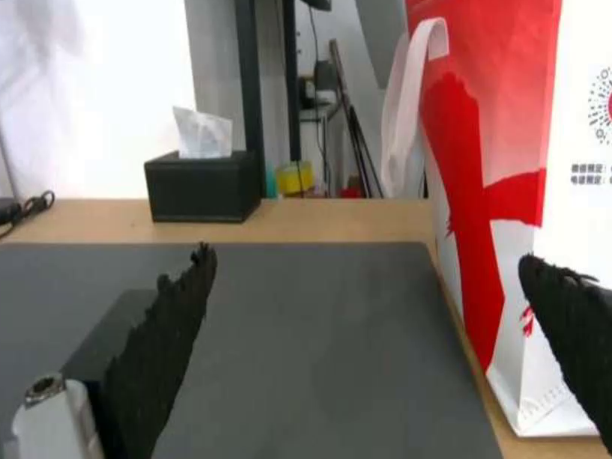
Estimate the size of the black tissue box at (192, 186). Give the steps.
True size: about 22.2 cm
Opposite edges: (147, 186), (260, 186)
Apparent size = 260 - 147 = 113 px
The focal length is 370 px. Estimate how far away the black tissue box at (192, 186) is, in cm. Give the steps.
Distance from the camera = focal length * true size / apparent size = 370 * 22.2 / 113 = 72.7 cm
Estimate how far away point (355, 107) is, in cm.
288.7
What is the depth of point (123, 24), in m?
0.809
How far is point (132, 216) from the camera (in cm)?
78.7
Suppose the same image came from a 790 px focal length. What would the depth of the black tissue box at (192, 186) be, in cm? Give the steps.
Distance from the camera = focal length * true size / apparent size = 790 * 22.2 / 113 = 155.2 cm
